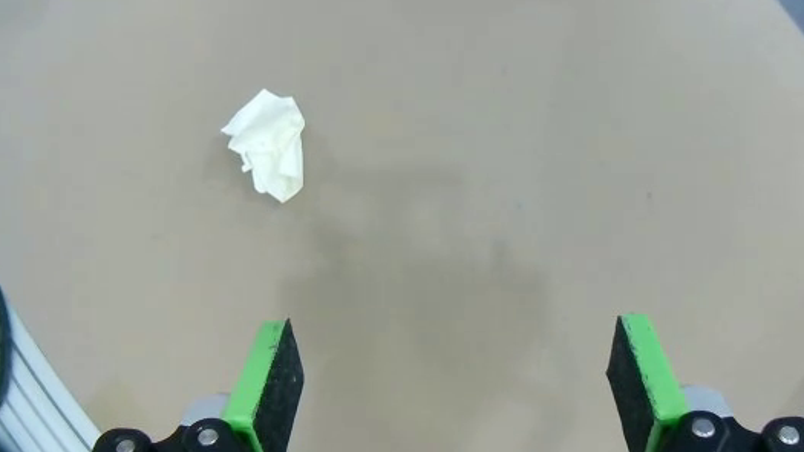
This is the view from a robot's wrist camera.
**Does the paper at pixel (265,129) stretch wider than 100 mm? Yes or no?**
No

**Estimate the distance from the camera to the paper at pixel (265,129). [millimetres]**
315

